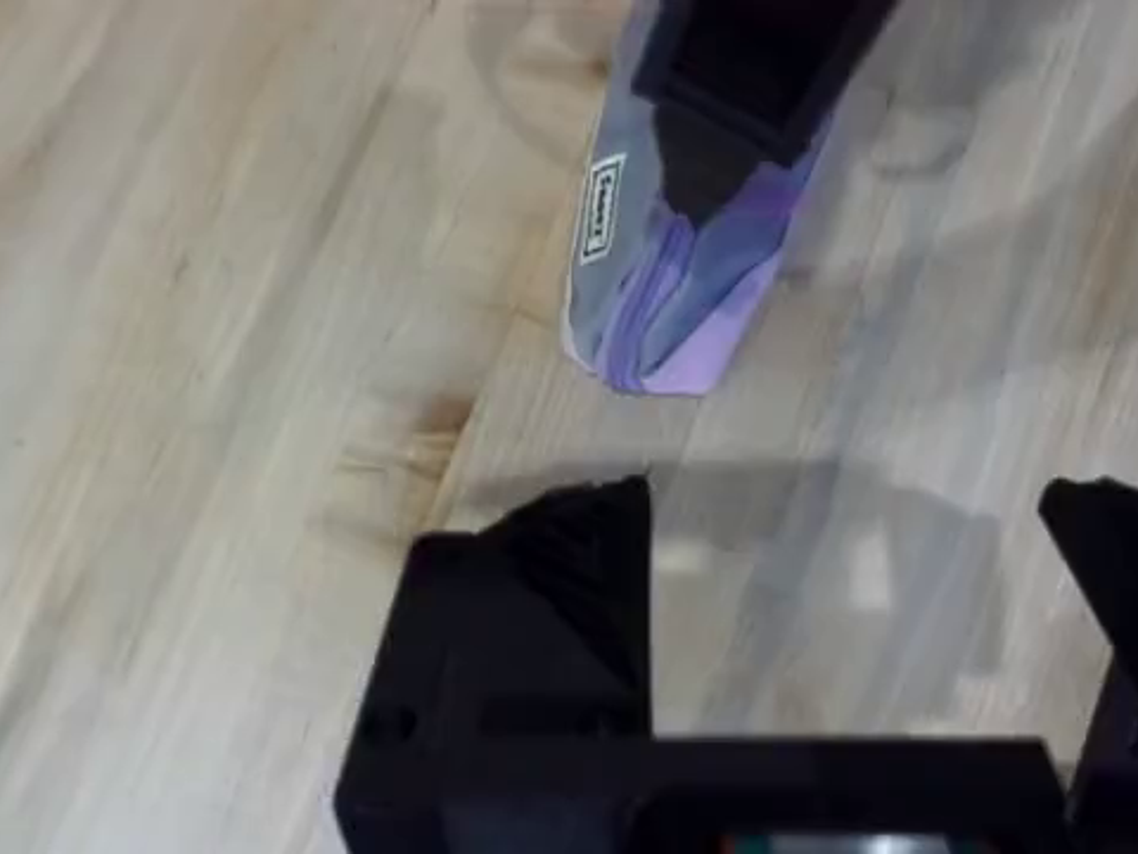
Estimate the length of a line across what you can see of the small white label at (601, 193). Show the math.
Actual size ≈ 3.9 cm
Endpoints: (593, 258), (607, 157)
Size in pixels = √((607 − 593)² + (258 − 157)²) = 102 px
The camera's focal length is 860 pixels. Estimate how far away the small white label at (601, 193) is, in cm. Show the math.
Depth = focal length × actual size / size in pixels = 860 × 3.9 / 102 = 32.9 cm
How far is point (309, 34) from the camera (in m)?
0.397
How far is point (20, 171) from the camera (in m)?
0.391
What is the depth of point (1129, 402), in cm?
37.0
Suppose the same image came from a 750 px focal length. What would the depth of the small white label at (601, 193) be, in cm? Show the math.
Depth = focal length × actual size / size in pixels = 750 × 3.9 / 102 = 28.7 cm
